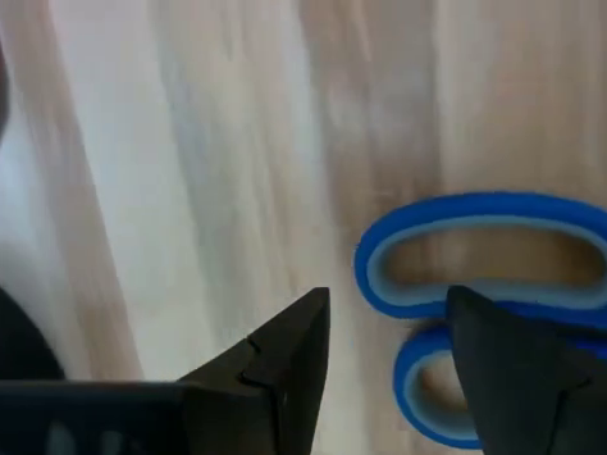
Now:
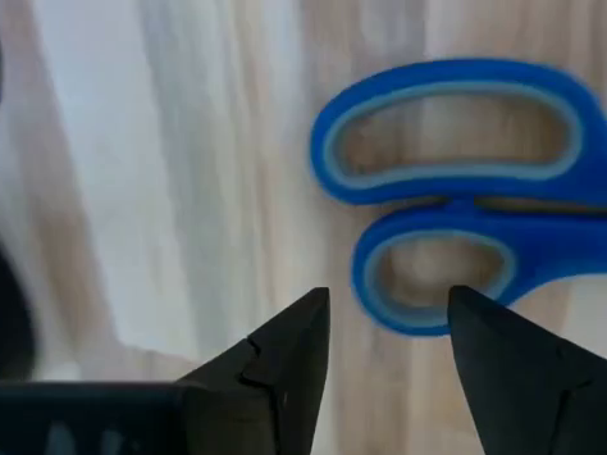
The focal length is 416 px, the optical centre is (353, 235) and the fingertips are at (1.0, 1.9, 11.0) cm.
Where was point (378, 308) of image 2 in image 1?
[418, 419]
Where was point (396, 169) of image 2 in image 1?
[436, 295]
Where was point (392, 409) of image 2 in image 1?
out of view
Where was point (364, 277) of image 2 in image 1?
[405, 389]
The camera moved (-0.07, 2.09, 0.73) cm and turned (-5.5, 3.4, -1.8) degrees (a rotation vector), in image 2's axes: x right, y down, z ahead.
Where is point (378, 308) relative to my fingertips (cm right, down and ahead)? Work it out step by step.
In image 1: (418, 419)
Lens distortion: small
Corrected for the turn = (418, 419) rotated by (5.5, -3.4, 1.8) degrees = (386, 373)
Disparity in y = 373 - 308 = 65 px
Pixels from centre = 373 - 235 = 138 px
Depth = (focal length · move down - pixels from centre · move ahead) / disparity = (416 · 2.09 - 138 · 0.73) / 65 = (869.44 - 100.74) / 65 = 768.7 / 65 = 11.8 cm
Right of the camera = (x - centre x) · depth / focal length = (378 - 353) · 11.8 / 416 = 0.7 cm
Down from the camera = (y - centre y) · depth / focal length = (308 - 235) · 11.8 / 416 = 2.1 cm
From the fingertips = (right, down, depth) - fingertips = (0.7, 2.1, 11.8) - (1.0, 1.9, 11.0) = (-0.3, 0.2, 0.8) cm
Would closing now pinch that exact spot? maybe
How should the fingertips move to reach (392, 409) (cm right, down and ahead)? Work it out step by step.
In image 1: out of view, so can't triangulate
Depth by eye ≈ 15.2 cm
Right of the camera = (x - centre x) · depth / focal length = (392 - 353) · 15.2 / 416 = 1.4 cm
Down from the camera = (y - centre y) · depth / focal length = (409 - 235) · 15.2 / 416 = 6.4 cm
From the fingertips = (right, down, depth) - fingertips = (1.4, 6.4, 15.2) - (1.0, 1.9, 11.0) = (0.4, 4.5, 4.2) cm
Would closing now pinch that exact spot? no
